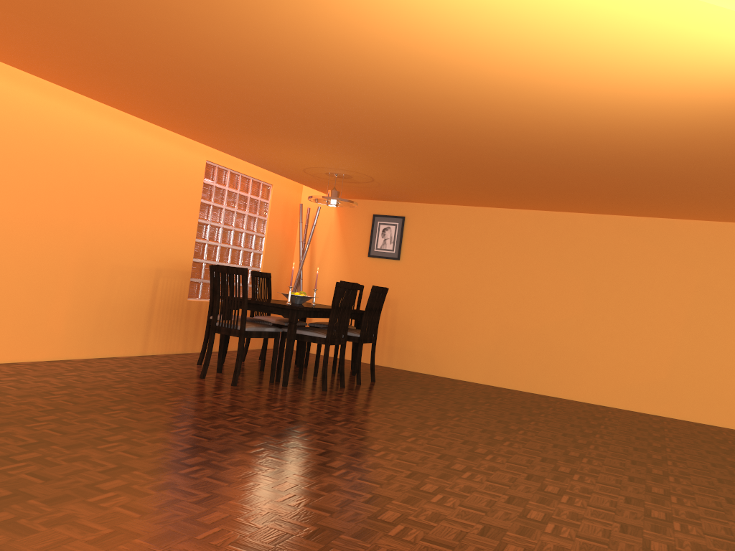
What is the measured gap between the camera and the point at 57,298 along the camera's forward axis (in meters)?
4.36

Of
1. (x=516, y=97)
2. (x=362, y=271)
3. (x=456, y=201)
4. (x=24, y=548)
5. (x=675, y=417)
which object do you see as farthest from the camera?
(x=362, y=271)

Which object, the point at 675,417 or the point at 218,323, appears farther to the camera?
the point at 675,417

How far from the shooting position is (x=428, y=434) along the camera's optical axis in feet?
11.6

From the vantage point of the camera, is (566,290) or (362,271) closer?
(566,290)

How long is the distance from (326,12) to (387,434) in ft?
7.04

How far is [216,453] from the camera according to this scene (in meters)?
2.65

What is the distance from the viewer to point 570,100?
2.85 meters

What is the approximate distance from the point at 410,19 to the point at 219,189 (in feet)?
12.8

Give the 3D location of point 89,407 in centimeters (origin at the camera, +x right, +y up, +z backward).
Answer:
(-138, -66, -316)

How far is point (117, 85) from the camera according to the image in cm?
355

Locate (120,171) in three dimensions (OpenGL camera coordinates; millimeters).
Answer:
(-1843, 773, -4744)

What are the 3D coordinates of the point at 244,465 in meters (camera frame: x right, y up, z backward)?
(-0.49, -0.76, -2.52)

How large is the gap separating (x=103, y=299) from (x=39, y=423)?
6.86 feet

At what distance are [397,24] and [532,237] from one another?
407cm

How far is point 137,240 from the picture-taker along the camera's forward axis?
4971 mm

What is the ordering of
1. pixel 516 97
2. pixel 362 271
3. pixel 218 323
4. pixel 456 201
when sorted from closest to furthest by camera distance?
pixel 516 97, pixel 218 323, pixel 456 201, pixel 362 271

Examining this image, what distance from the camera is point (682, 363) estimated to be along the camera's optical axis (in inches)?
214

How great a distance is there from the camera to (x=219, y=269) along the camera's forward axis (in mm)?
4391

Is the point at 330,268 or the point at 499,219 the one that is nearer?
the point at 499,219

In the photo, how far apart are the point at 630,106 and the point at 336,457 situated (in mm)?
2038

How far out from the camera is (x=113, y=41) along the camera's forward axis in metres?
2.85

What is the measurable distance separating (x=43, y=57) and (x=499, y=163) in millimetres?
2762
